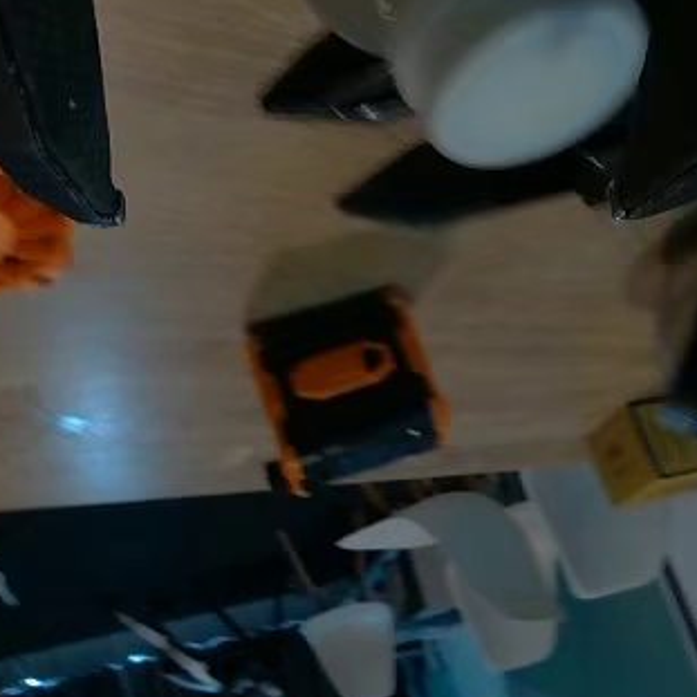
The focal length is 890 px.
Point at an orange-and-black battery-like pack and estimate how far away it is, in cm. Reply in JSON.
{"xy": [341, 368], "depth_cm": 41.9}
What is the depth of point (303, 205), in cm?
36.3
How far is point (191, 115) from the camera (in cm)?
29.7
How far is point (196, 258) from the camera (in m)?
0.38
